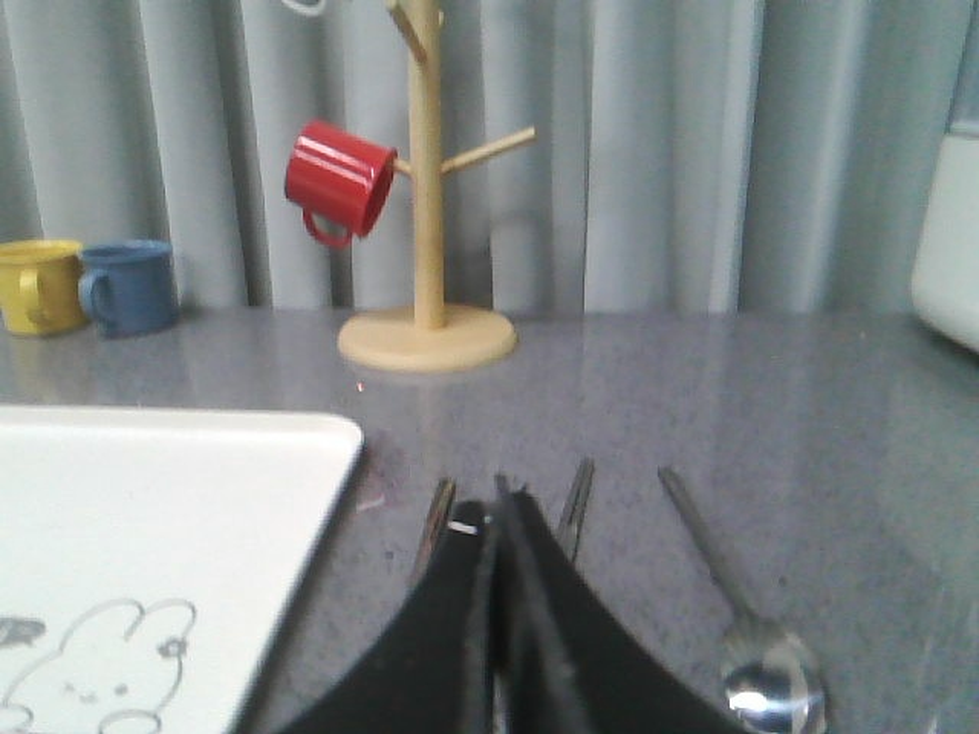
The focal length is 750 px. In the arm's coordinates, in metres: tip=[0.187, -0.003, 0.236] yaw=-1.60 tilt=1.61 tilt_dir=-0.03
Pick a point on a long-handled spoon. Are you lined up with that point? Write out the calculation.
Long-handled spoon: at (718, 571)
Going straight down, the gripper lands: below the image
Offset right in the image ≈ 0.092 m
Offset up in the image ≈ 0.187 m
Image right, in the arm's axes = (cos(yaw), sin(yaw)) = (cos(-1.60), sin(-1.60)) = (-0.029, -1.000)
Image up, in the arm's axes = (-sin(yaw), cos(yaw)) = (1.000, -0.029)
Move = offset right * image right + offset up * image up = 0.092 * (-0.029, -1.000) + 0.187 * (1.000, -0.029) = (0.184, -0.097) m
Target = tip + move = (0.187, -0.003) + (0.184, -0.097) = (0.371, -0.100) m
Distance to move = sqrt(0.184^2 + (-0.097)^2) = 0.208 m
Lined up (within 0.02 m)? 0.208 >= 0.02, so no
